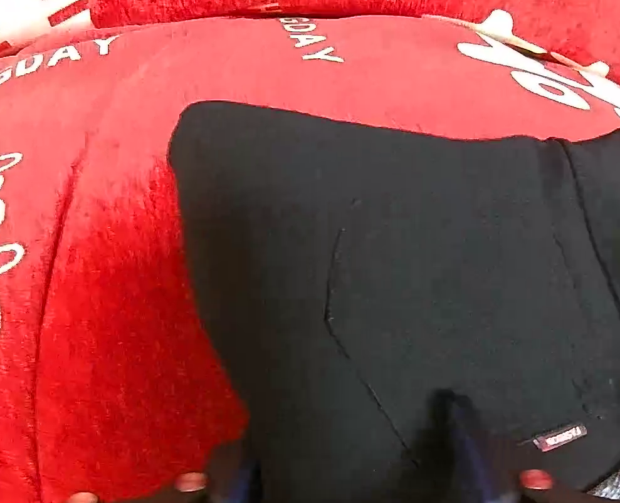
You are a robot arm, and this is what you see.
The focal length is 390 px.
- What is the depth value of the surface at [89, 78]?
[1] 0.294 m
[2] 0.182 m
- 1
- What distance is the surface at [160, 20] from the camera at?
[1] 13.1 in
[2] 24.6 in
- 1
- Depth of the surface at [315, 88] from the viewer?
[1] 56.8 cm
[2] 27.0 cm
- 2
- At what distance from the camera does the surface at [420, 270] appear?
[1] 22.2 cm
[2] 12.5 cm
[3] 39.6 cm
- 2
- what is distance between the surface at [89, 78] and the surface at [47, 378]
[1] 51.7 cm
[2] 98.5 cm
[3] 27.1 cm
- 3
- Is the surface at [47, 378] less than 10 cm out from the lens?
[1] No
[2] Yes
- 1
